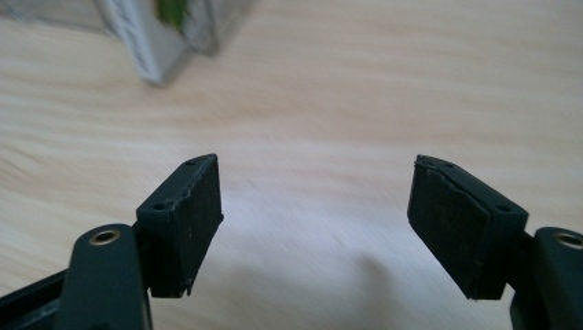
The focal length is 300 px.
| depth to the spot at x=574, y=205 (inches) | 5.2 |
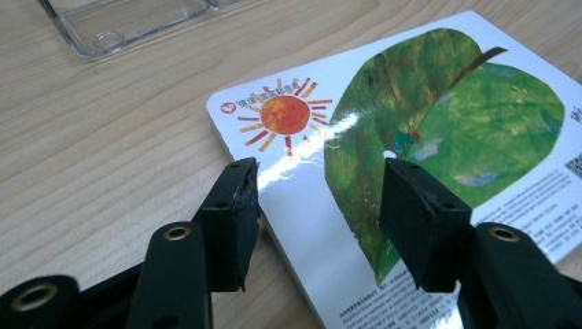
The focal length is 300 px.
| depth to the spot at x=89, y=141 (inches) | 5.1 |
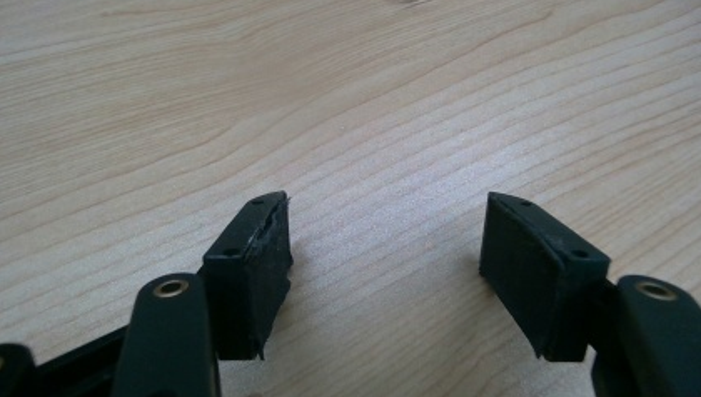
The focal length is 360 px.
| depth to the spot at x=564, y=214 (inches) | 4.5 |
